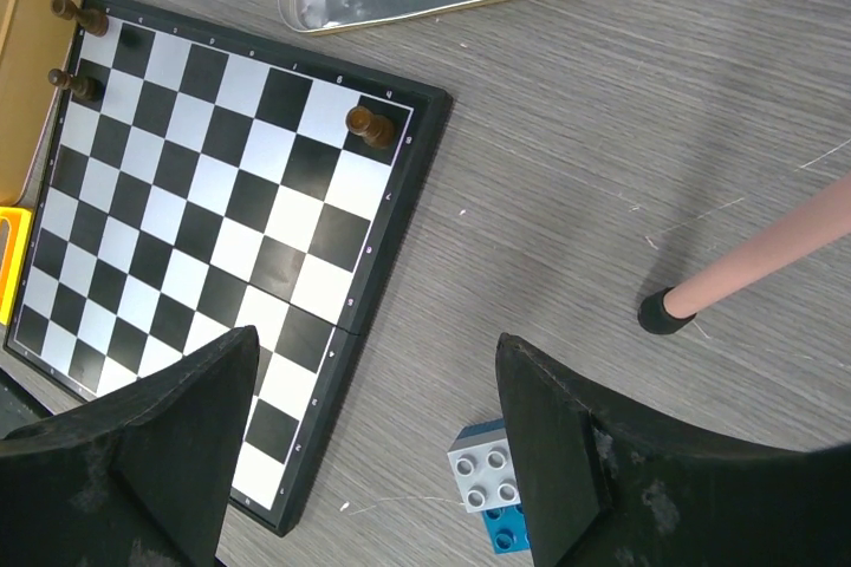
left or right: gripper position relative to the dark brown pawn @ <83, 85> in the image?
right

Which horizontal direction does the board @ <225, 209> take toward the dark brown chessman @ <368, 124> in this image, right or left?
right

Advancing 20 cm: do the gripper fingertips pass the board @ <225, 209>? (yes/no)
yes

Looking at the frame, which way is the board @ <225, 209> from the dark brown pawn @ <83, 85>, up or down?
down

